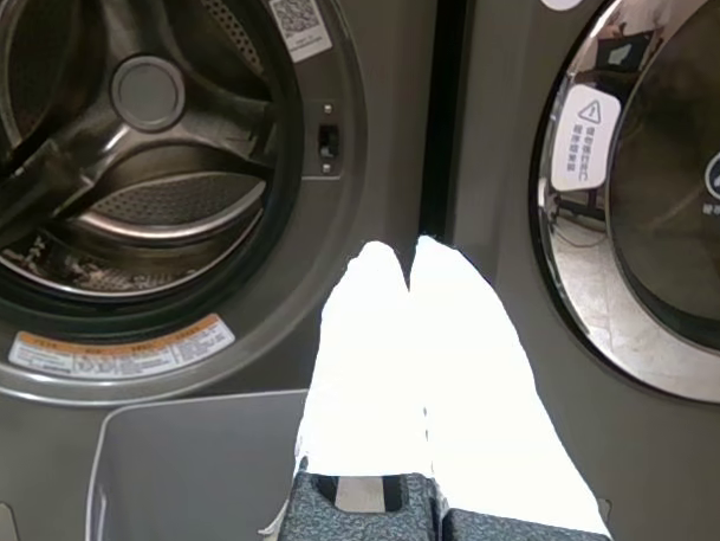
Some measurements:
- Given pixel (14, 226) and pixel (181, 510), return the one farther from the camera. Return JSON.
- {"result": "pixel (181, 510)"}
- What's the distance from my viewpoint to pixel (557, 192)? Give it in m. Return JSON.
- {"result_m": 0.747}
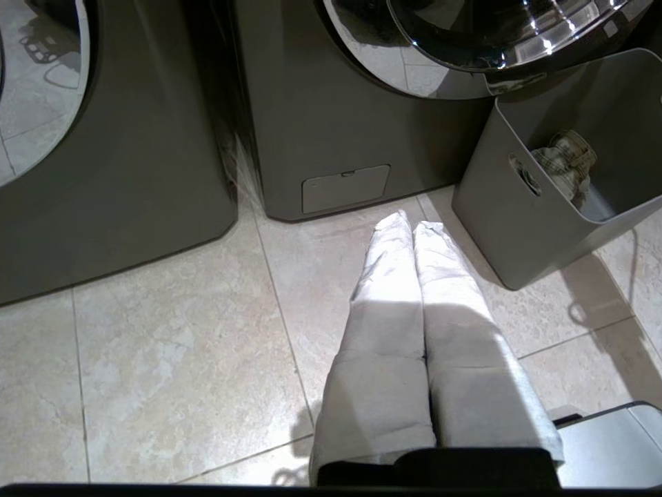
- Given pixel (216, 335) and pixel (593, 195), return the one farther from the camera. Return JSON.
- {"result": "pixel (593, 195)"}
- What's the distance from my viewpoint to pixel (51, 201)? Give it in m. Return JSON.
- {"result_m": 0.616}
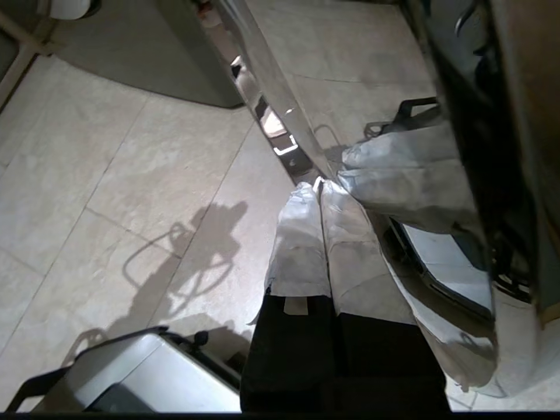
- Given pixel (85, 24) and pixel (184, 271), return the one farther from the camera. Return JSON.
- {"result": "pixel (184, 271)"}
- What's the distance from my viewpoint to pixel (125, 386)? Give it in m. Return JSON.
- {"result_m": 0.562}
